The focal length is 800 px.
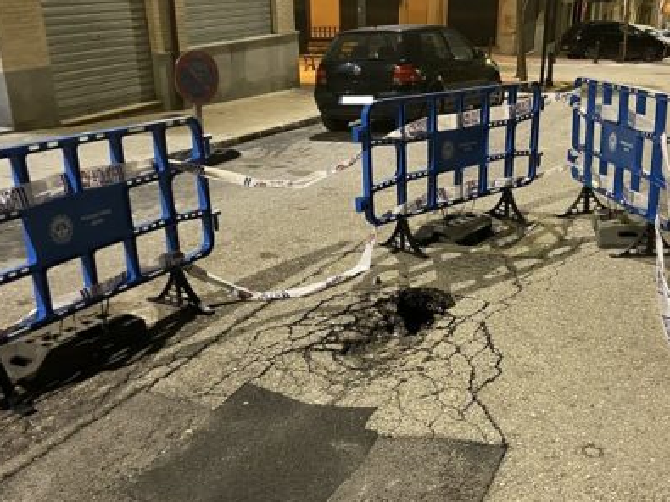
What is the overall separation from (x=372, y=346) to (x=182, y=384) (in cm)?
127

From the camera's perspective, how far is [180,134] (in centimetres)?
1410

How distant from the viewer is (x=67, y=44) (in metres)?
14.3

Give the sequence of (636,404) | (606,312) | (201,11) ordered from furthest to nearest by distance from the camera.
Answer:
(201,11), (606,312), (636,404)

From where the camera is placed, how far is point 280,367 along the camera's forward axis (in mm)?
5150

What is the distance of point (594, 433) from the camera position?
4.23m

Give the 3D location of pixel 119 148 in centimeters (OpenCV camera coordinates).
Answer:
(-147, -70, 565)

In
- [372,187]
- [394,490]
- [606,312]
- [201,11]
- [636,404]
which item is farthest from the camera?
[201,11]

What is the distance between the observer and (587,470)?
12.7ft

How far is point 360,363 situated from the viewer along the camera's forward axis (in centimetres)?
516

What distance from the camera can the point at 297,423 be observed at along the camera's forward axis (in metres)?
4.45

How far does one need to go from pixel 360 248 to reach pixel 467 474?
12.7 ft

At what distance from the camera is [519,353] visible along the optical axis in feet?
17.2

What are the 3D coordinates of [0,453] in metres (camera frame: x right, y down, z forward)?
(-1.76, 1.08, 4.34)

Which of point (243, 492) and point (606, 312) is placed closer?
point (243, 492)

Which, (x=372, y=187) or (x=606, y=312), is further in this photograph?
(x=372, y=187)

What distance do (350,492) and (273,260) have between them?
12.3 feet

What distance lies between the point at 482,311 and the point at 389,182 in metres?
1.92

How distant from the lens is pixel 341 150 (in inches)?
507

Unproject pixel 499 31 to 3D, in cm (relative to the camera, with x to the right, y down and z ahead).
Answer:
(742, -989, 3606)

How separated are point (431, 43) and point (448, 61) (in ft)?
1.46

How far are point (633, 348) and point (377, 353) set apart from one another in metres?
1.74

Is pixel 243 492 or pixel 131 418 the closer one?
pixel 243 492
